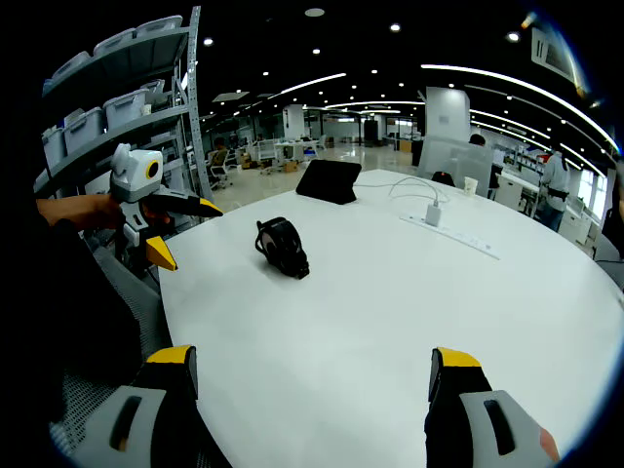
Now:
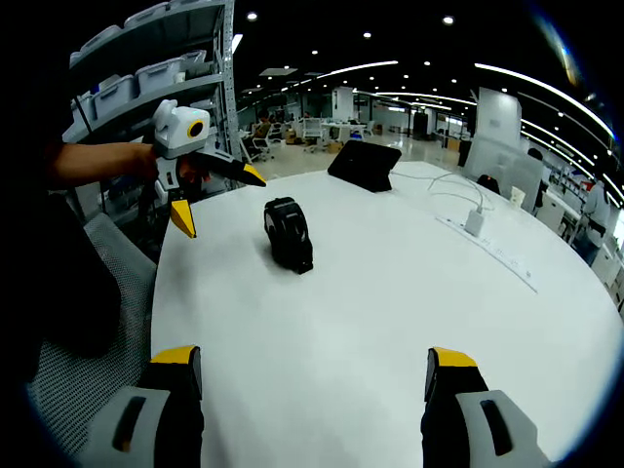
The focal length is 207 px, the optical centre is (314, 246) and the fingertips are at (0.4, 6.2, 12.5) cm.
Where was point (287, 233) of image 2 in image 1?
[285, 246]
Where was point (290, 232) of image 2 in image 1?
[288, 245]
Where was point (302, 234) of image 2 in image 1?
[298, 246]
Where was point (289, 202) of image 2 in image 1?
[282, 221]
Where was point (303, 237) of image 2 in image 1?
[298, 248]
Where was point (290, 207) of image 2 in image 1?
[284, 224]
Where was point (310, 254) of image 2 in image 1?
[305, 262]
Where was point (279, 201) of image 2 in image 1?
[273, 221]
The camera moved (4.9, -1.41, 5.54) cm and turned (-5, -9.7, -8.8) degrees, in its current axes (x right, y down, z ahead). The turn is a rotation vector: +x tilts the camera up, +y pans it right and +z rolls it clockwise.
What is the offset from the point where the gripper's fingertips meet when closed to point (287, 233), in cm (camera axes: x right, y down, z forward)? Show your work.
Same point in image 1: (285, 246)
Lens distortion: small
Corrected for the turn = (285, 246) rotated by (5, 9.7, 8.8) degrees = (322, 226)
Disparity in x = 322 - 287 = 35 px
Pixels from centre = 322 - 314 = 8 px
Depth = (focal length * move right - pixels from centre * move ahead) / disparity = (207 * 4.9 - 8 * 5.54) / 35 = (1014.3 - 44.32) / 35 = 969.98 / 35 = 27.7 cm
Right of the camera = (x - centre x) * depth / focal length = (287 - 314) * 27.7 / 207 = -3.6 cm
Down from the camera = (y - centre y) * depth / focal length = (233 - 246) * 27.7 / 207 = -1.7 cm
Offset = (right, down, depth) - fingertips = (-3.6, -1.7, 27.7) - (0.4, 6.2, 12.5) = (-4.0, -7.9, 15.2) cm
If I closed now, would that point be between the fingertips? no
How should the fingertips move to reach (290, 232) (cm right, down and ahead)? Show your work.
Same point in image 1: (288, 245)
Lens distortion: small
Corrected for the turn = (288, 245) rotated by (5, 9.7, 8.8) degrees = (325, 226)
Disparity in x = 325 - 290 = 35 px
Pixels from centre = 325 - 314 = 11 px
Depth = (focal length * move right - pixels from centre * move ahead) / disparity = (207 * 4.9 - 11 * 5.54) / 35 = (1014.3 - 60.94) / 35 = 953.36 / 35 = 27.2 cm
Right of the camera = (x - centre x) * depth / focal length = (290 - 314) * 27.2 / 207 = -3.2 cm
Down from the camera = (y - centre y) * depth / focal length = (232 - 246) * 27.2 / 207 = -1.8 cm
Offset = (right, down, depth) - fingertips = (-3.2, -1.8, 27.2) - (0.4, 6.2, 12.5) = (-3.6, -8.0, 14.7) cm
If I closed now, would that point be between the fingertips? no
